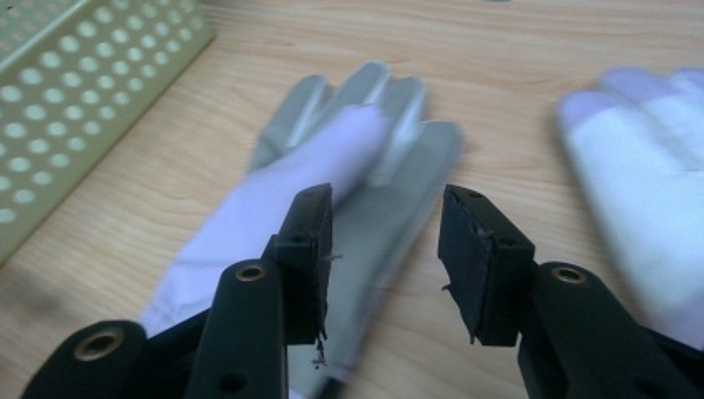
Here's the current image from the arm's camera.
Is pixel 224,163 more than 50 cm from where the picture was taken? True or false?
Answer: False
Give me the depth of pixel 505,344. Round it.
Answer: 8 cm from the camera.
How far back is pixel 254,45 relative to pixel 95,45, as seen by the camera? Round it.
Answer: 7 cm more distance.
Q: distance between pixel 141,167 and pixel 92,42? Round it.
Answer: It comes to 8 cm.
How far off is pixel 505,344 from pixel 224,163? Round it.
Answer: Looks like 21 cm.
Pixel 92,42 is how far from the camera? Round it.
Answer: Depth: 23 cm.
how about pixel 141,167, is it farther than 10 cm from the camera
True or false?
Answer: True
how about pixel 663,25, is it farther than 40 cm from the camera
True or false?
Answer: False
